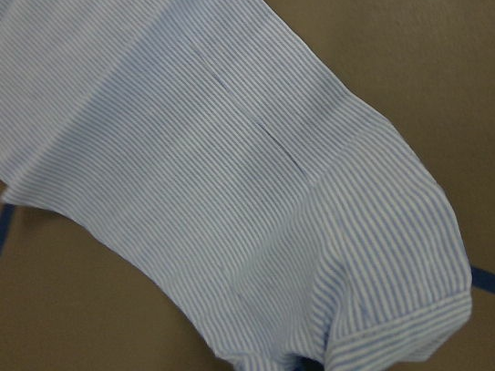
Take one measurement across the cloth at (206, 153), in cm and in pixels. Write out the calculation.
Physical size: about 17.2 cm
Endpoints: (108, 246), (313, 55)
Size in the image = sqrt((313 - 108)^2 + (246 - 55)^2) = 280 px
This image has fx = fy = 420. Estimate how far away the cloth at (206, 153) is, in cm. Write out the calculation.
Distance = focal length * physical size / size in the image = 420 * 17.2 / 280 = 25.8 cm
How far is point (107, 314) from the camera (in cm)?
25.9
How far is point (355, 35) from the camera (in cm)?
26.0
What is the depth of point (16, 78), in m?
0.28
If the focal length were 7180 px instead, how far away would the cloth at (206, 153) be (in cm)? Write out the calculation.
Distance = focal length * physical size / size in the image = 7180 * 17.2 / 280 = 441.1 cm
